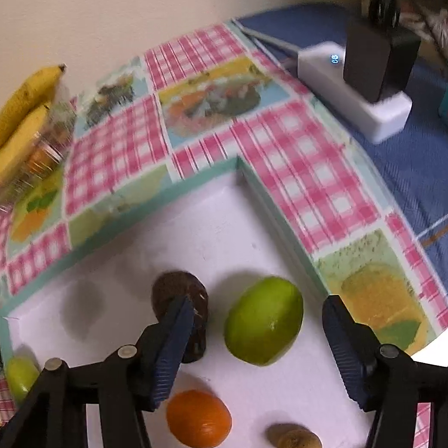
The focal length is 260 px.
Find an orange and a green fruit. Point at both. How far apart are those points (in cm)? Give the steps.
Orange: at (198, 417), depth ≈ 11.2 cm
Green fruit: at (262, 324), depth ≈ 12.2 cm
Gap in the image plane ≈ 6.3 cm
Depth gap = 12.2 - 11.2 = 1.0 cm
Distance = √(gap in the image plane² + depth gap²) = √(6.3² + 1.0²) = 6.4 cm
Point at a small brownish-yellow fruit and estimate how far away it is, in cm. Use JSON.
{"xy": [298, 446], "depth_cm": 11.0}
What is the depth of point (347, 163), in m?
0.182
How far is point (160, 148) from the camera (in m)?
0.210
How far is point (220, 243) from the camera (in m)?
0.177
